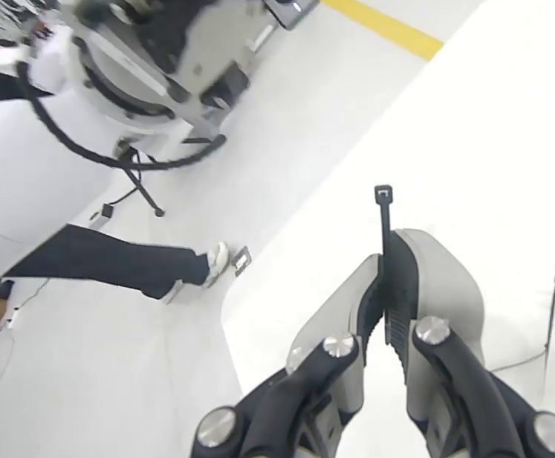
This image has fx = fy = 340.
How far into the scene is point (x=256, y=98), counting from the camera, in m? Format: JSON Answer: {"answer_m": 2.281}
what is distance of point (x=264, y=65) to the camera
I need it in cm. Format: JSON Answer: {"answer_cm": 236.1}
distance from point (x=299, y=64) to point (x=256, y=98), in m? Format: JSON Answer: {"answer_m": 0.366}
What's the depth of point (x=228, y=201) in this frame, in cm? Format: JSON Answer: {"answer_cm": 208.3}
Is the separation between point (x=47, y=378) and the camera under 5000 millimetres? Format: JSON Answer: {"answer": true}
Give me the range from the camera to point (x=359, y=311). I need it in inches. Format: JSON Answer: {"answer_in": 3.7}
